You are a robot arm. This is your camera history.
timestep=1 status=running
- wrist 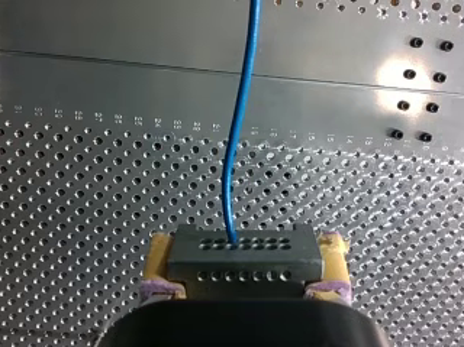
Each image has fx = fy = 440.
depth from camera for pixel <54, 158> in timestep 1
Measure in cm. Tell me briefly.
Maybe 46.1 cm.
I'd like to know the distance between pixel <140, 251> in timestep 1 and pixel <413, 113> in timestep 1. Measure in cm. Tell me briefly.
approx 32.9 cm
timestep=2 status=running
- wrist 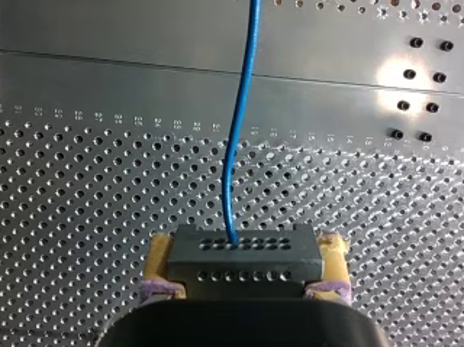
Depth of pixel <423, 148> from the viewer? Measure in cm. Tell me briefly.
About 45.4 cm.
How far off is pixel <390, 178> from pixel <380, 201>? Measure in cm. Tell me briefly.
Best guess: 2.8 cm.
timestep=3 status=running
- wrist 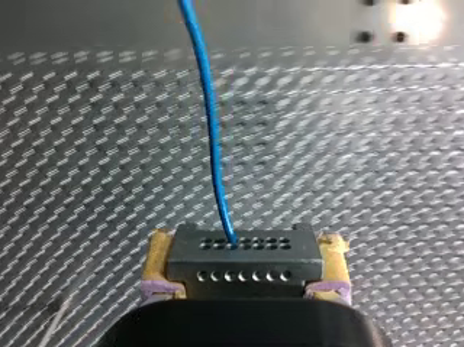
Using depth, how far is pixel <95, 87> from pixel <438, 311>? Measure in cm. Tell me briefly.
Roughly 43.7 cm in a straight line.
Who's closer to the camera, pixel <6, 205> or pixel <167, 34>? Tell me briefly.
Pixel <167, 34> is nearer the lens.
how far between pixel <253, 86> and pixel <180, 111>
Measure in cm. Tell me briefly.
My estimate is 7.1 cm.
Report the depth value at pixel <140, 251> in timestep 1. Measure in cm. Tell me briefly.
Around 49.0 cm.
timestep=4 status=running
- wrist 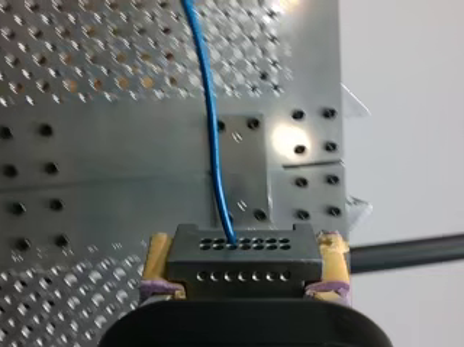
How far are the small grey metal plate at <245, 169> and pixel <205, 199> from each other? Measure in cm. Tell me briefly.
4.5 cm
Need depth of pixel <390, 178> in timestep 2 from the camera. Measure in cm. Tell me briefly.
Pixel <390, 178> in timestep 2 sits about 46.4 cm away.
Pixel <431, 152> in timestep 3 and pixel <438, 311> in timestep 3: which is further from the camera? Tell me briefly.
Pixel <438, 311> in timestep 3 is deeper.
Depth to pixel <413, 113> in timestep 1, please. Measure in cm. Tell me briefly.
About 44.5 cm.
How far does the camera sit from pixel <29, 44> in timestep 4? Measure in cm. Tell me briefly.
Somewhere near 34.7 cm.
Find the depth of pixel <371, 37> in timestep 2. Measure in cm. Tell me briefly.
Its depth is about 42.4 cm.
